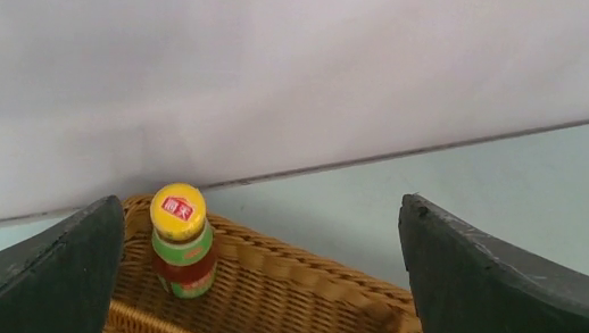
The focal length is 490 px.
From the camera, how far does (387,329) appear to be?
45.5 cm

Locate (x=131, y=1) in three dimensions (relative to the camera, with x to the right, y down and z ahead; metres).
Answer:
(-0.100, -0.100, 0.288)

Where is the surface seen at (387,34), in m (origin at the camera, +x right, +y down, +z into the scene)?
(0.072, -0.103, 0.383)

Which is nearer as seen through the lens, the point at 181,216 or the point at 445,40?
the point at 181,216

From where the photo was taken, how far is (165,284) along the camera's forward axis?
399 mm

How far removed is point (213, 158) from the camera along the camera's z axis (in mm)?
482

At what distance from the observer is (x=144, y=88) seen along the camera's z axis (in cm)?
36.1

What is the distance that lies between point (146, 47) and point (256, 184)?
0.237 meters

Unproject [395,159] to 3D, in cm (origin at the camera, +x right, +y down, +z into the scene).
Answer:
(11.6, -0.8, 57.7)

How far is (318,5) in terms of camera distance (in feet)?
1.102

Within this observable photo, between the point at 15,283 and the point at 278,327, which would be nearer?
the point at 15,283

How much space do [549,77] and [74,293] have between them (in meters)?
0.531

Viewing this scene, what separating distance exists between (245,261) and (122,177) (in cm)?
14.4

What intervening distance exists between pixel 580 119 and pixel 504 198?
0.558 ft

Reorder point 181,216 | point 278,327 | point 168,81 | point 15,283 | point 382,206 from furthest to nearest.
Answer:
point 382,206
point 278,327
point 168,81
point 181,216
point 15,283

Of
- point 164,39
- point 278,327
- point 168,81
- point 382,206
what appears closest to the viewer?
point 164,39

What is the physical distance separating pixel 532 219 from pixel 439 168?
0.380 feet

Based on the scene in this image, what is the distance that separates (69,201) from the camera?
47.9cm

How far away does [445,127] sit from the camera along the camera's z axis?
0.557 metres

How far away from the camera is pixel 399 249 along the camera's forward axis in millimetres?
523

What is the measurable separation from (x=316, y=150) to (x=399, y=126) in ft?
0.300

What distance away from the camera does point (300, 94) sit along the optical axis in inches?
16.70

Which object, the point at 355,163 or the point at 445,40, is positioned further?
the point at 355,163
